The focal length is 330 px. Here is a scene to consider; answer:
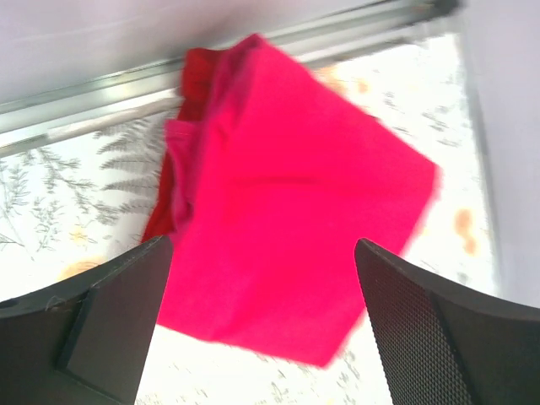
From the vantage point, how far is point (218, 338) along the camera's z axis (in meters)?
0.290

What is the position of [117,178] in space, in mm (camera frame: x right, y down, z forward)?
(-126, -23, 284)

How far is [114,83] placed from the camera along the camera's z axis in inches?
10.99

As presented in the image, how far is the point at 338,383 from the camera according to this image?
0.398 metres

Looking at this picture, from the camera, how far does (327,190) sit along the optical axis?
0.301 metres

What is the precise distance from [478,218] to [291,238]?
12.45 inches

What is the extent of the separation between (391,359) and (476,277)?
0.449 m

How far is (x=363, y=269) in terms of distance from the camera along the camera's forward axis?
0.137 meters

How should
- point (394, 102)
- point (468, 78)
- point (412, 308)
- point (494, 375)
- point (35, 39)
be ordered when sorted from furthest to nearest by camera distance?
point (468, 78) → point (394, 102) → point (35, 39) → point (412, 308) → point (494, 375)

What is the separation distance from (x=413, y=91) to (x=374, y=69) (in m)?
0.061

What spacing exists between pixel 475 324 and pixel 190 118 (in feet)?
0.871

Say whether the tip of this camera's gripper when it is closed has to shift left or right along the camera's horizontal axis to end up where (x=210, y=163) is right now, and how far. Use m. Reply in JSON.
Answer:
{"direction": "left", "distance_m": 0.039}

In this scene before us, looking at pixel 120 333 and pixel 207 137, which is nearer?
pixel 120 333

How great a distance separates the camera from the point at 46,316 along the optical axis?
0.218ft

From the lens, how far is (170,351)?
31.8cm

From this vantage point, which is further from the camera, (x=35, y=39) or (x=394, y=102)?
(x=394, y=102)

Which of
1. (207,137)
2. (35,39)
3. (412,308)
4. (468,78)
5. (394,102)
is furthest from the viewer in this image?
(468,78)

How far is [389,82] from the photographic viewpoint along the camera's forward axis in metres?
0.376

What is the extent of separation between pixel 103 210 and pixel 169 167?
6.7 centimetres

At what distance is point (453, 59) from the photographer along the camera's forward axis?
0.408m

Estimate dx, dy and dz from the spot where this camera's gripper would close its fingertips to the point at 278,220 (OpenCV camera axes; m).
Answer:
(0.014, -0.005, 0.142)

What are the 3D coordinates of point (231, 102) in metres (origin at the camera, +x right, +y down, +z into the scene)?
(-0.024, -0.078, 0.251)

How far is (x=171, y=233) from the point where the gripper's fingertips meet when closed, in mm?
133

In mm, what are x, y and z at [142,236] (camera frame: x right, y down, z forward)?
(-108, 28, 296)

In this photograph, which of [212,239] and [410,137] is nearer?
[212,239]

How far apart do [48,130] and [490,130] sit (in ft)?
1.612

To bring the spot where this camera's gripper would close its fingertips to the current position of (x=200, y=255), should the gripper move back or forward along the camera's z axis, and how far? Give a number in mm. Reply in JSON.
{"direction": "forward", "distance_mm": 116}
